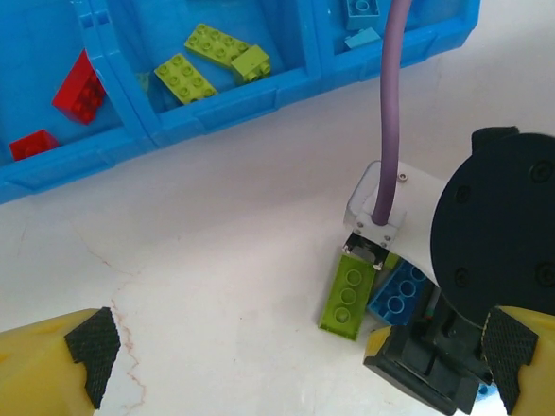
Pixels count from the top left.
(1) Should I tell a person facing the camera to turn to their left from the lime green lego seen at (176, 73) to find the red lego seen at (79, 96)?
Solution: no
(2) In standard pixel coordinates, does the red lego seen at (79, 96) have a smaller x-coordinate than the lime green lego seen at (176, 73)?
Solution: yes
